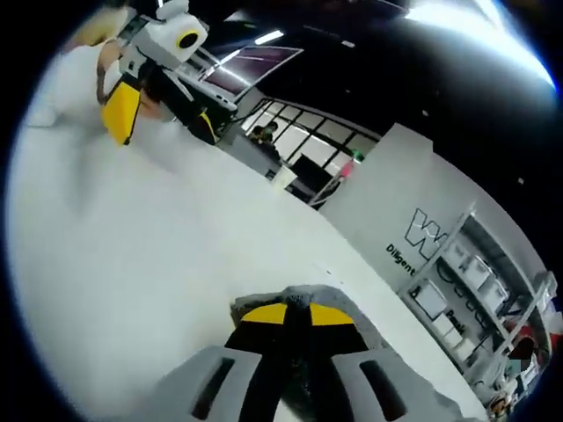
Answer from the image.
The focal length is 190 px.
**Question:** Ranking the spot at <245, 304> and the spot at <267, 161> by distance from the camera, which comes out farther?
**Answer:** the spot at <267, 161>

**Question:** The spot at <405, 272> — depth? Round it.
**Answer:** 2.0 m

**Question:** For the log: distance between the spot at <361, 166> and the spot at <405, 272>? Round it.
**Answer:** 1.7 m

